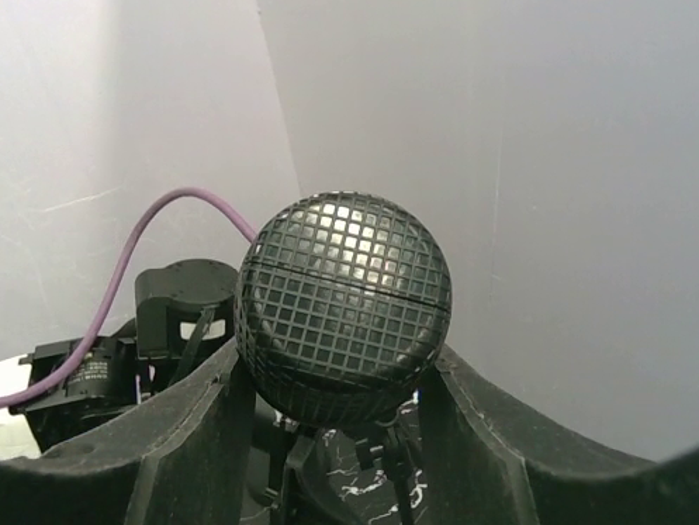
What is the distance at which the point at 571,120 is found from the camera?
17.73 inches

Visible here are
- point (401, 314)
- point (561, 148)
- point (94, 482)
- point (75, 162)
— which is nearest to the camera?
point (94, 482)

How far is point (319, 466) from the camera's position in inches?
13.23

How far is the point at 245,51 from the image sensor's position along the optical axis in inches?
30.57

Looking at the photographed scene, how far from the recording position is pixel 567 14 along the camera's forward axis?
41.7 centimetres

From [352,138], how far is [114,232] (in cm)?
35.8

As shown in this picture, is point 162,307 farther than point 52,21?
No

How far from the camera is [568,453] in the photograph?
7.1cm

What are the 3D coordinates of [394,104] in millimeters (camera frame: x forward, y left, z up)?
(628, -51, 178)

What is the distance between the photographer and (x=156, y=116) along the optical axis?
742mm

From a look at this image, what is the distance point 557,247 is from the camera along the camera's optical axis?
1.703 feet

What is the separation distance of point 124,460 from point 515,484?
0.046 m

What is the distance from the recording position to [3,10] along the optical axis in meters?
0.604

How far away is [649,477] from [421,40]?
565 mm

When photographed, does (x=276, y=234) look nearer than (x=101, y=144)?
Yes

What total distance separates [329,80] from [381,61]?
0.394 ft

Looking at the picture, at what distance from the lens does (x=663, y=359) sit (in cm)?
47.1

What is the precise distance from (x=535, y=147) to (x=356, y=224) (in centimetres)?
43.8

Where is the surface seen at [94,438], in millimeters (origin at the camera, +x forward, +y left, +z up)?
(79, 37, -26)

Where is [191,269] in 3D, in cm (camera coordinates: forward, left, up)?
(37.7, 10.8, -0.5)

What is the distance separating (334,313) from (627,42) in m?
0.392

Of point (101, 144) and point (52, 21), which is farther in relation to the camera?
point (101, 144)

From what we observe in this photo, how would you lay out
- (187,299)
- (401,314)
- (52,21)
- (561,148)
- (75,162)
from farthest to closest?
(75,162)
(52,21)
(561,148)
(187,299)
(401,314)
